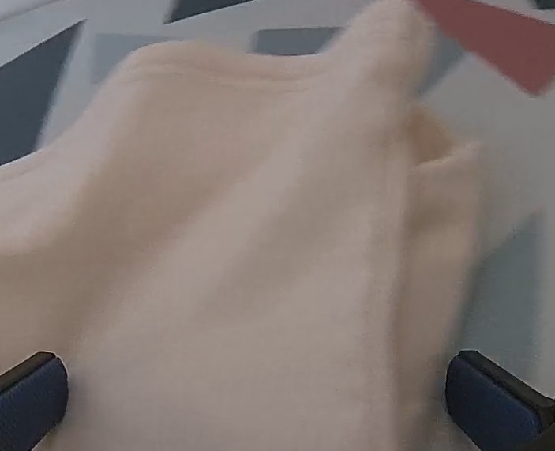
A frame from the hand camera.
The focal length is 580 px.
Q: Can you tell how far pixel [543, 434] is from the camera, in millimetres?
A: Approximately 79 millimetres
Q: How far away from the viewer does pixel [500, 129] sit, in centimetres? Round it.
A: Approximately 21 centimetres
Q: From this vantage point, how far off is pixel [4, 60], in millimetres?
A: Approximately 339 millimetres
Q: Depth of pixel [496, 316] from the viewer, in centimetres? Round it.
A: Approximately 17 centimetres
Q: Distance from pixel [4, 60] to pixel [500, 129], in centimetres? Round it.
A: Approximately 30 centimetres
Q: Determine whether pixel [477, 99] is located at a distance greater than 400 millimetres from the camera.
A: No
